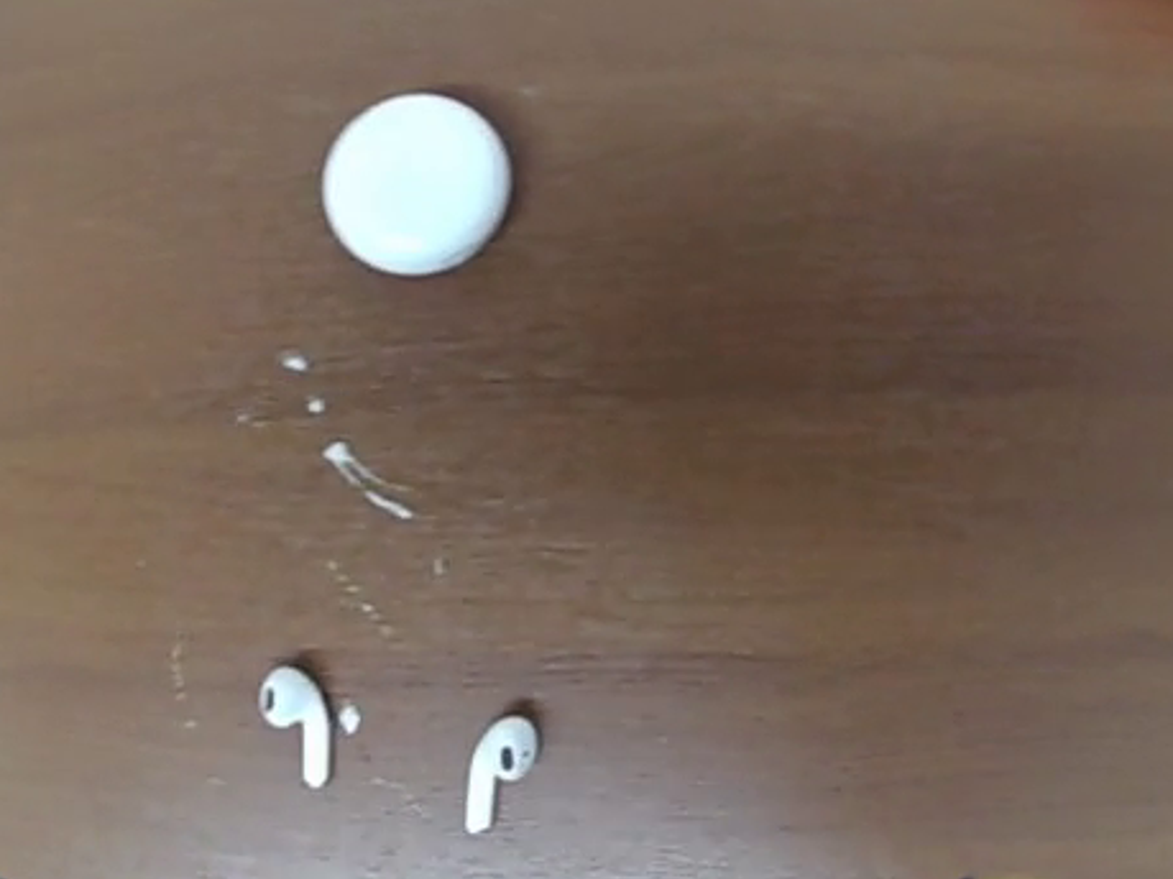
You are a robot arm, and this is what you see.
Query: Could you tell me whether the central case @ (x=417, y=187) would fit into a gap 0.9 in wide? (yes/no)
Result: No.
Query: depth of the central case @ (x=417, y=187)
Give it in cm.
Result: It's about 27.5 cm away.
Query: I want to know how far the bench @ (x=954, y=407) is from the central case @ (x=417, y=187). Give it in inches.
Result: Estimated: 5.9 in.
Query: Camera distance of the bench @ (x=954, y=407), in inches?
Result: It's 10.0 in away.
